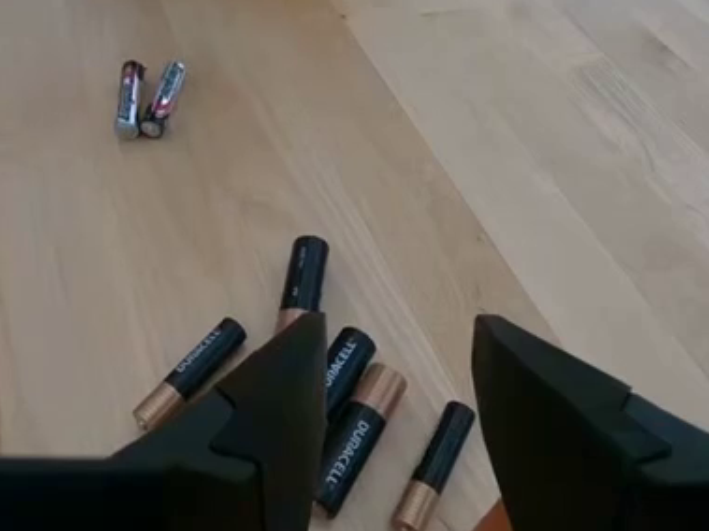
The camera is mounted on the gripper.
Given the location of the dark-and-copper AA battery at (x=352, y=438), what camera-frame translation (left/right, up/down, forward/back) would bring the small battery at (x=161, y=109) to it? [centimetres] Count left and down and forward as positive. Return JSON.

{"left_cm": -8.2, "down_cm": 11.5, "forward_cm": -8.0}

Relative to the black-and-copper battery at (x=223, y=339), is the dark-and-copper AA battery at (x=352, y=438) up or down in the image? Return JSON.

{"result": "down"}

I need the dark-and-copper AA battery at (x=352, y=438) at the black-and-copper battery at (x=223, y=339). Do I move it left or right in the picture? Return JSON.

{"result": "left"}

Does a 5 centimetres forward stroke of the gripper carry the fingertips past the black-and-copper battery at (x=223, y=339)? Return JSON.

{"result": false}

